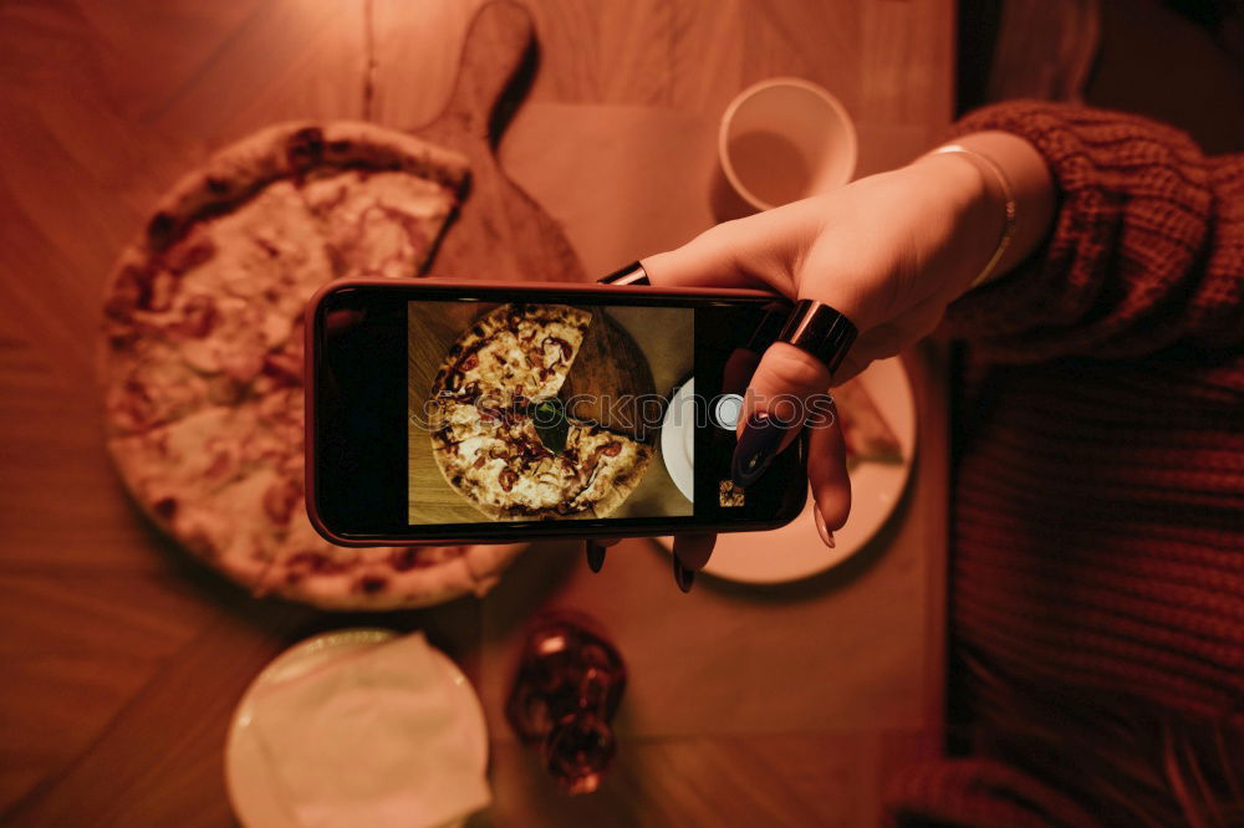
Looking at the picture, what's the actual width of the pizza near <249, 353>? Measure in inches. 11.2 inches.
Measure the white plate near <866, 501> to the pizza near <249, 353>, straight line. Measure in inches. 16.0 inches.
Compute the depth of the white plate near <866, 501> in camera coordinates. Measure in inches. 20.7 inches.
